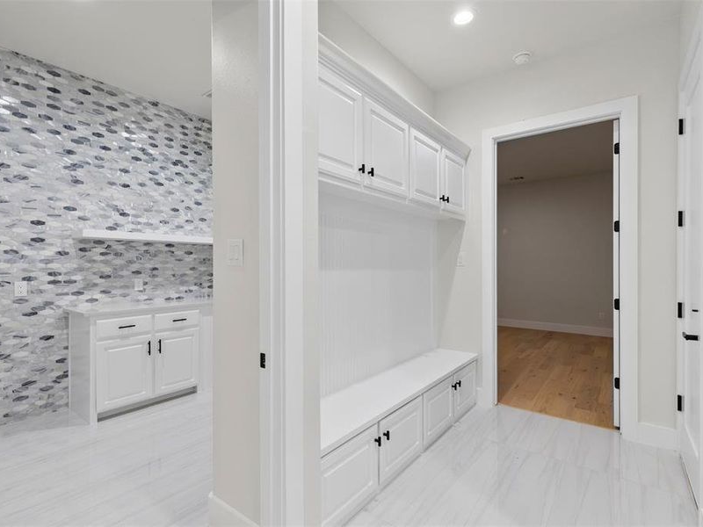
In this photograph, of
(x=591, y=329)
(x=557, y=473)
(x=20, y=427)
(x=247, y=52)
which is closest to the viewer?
(x=247, y=52)

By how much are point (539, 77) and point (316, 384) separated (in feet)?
9.88

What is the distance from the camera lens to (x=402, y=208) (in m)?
2.86

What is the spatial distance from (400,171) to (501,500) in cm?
196

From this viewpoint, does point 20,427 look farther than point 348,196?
Yes

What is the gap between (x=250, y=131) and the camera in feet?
5.13

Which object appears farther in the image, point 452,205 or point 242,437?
point 452,205

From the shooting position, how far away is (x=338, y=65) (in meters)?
1.97

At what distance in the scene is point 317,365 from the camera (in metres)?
1.58

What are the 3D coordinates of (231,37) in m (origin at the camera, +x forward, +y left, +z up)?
(1.65, 0.52, 0.98)

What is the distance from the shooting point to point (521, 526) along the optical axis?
5.94ft

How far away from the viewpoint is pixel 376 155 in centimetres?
231

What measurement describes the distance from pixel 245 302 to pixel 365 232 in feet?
4.21

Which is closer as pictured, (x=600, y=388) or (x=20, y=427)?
(x=20, y=427)

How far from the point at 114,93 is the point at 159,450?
123 inches

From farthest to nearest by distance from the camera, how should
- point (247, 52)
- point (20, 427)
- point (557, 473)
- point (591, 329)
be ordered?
point (591, 329) → point (20, 427) → point (557, 473) → point (247, 52)

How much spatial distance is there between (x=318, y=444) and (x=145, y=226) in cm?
307

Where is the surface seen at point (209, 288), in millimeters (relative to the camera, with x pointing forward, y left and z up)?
(4304, 1605, -282)

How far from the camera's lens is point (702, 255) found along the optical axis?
1797mm

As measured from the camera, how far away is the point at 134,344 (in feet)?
10.3

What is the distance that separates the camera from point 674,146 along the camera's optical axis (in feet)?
8.49

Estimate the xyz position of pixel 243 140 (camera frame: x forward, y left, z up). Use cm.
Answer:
(160, 45, 52)

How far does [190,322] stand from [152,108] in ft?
7.13
